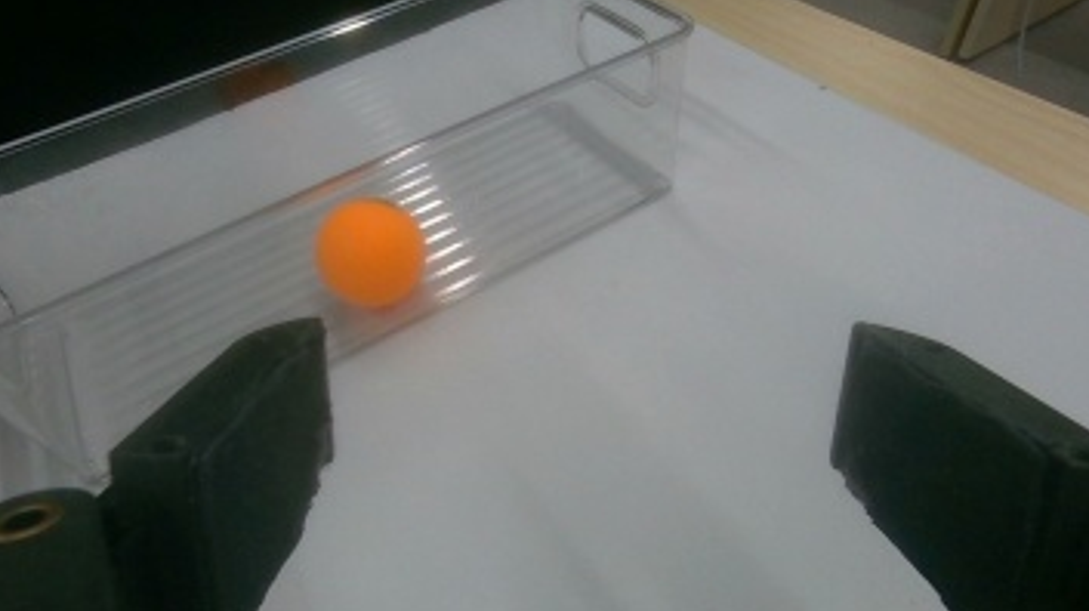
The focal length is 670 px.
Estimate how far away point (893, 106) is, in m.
0.348
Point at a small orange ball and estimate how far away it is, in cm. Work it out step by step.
Pixel: (368, 236)
Endpoints: (316, 253), (424, 253)
Span in the image = 424 - 316 = 108 px
True span ≈ 3.8 cm
Distance = focal length · true span / span in the image = 670 · 3.8 / 108 = 23.6 cm
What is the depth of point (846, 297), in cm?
24.6
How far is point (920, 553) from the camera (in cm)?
8.4
